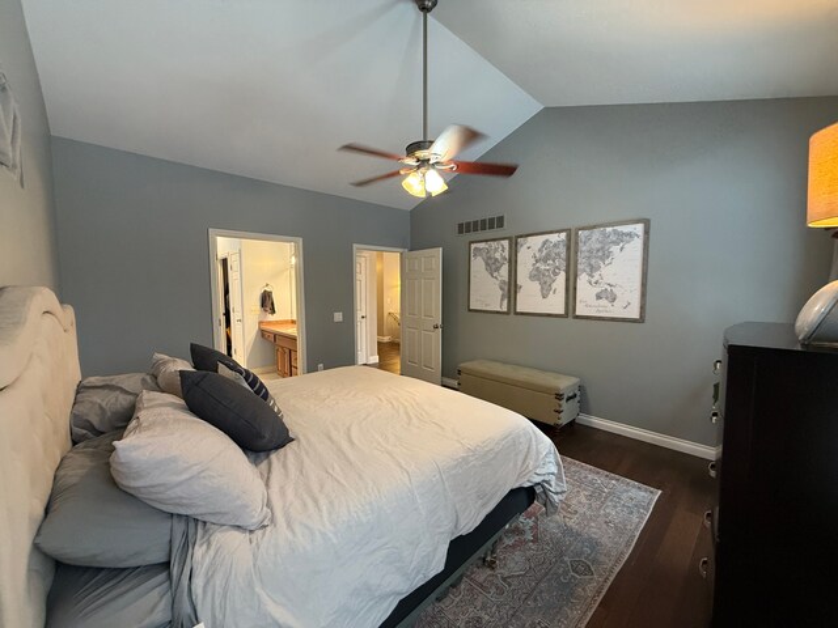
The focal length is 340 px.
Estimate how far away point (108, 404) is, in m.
1.47
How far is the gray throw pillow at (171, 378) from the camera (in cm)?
160.8
